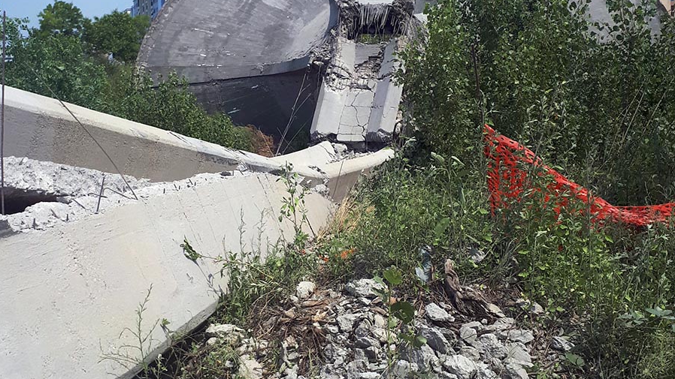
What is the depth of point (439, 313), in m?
3.904
